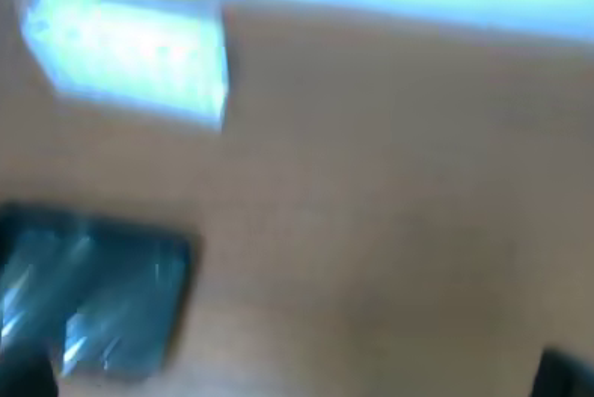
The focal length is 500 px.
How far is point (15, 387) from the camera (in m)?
0.088
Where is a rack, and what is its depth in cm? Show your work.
Location: (125, 55)
Edges: (22, 34), (225, 73)
Apparent span = √((225 - 22)² + (73 - 34)²) = 207 px
True span ≈ 19.0 cm
Distance from the camera = focal length · true span / apparent span = 500 · 19.0 / 207 = 45.9 cm
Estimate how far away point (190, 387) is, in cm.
41.3
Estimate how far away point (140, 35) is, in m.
0.454
